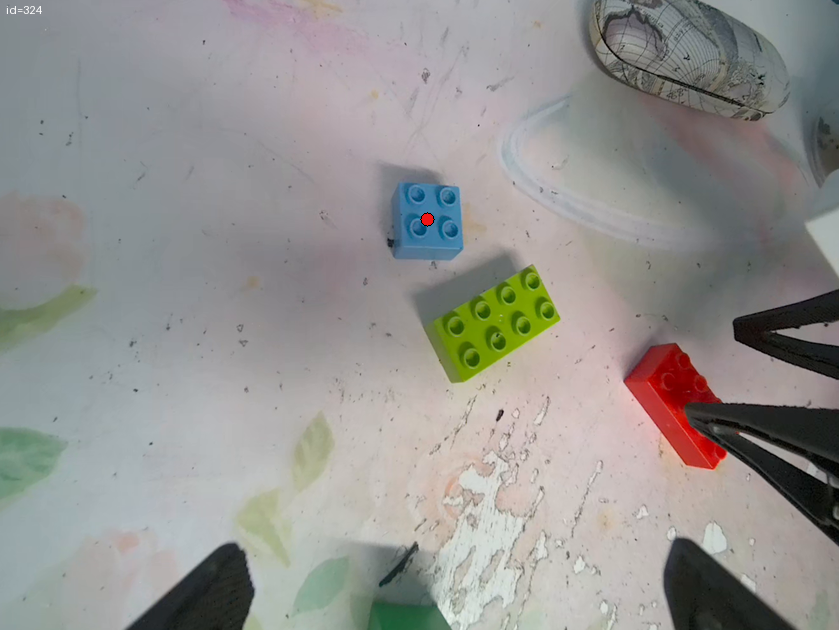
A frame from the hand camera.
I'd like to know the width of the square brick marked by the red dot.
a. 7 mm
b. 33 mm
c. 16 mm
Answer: b.
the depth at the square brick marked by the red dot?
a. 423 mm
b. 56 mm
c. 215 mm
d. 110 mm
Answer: c.
